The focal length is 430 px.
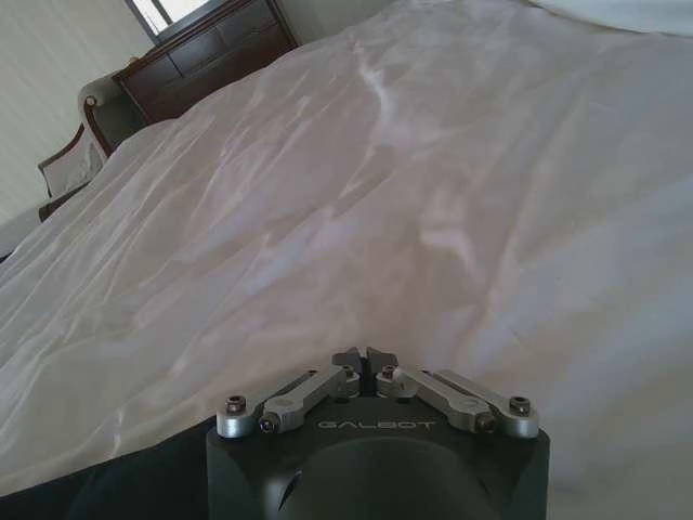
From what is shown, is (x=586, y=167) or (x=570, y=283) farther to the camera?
(x=586, y=167)

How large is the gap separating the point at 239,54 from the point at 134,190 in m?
2.206

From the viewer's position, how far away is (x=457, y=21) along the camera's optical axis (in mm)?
645

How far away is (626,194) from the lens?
0.232 meters

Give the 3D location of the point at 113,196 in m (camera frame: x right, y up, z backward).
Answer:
(-0.488, 0.144, -0.903)

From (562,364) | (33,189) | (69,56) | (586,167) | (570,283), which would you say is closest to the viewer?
(562,364)

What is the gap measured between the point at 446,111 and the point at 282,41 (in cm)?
255.8

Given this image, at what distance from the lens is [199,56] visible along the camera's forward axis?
2.644 meters

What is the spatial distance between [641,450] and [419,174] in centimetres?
25.0

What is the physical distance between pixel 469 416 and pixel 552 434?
0.068 m

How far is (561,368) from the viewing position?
7.34 inches

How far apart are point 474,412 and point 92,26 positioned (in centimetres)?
367.7

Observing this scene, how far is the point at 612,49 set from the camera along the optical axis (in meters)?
0.355

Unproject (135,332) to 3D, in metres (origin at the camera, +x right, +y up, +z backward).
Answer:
(-0.178, -0.059, -0.366)

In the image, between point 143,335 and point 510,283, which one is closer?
point 510,283

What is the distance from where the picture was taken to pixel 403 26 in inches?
35.88

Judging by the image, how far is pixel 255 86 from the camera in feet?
3.867

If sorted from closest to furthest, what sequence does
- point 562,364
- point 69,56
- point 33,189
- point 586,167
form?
point 562,364 → point 586,167 → point 69,56 → point 33,189

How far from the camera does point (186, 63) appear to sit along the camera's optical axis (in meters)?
2.659

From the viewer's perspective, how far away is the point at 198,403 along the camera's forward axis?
0.893 ft

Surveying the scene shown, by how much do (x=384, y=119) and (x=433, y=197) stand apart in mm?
213

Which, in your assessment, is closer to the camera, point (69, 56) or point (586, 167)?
point (586, 167)

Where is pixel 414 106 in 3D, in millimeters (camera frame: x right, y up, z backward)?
(82, 177, -477)
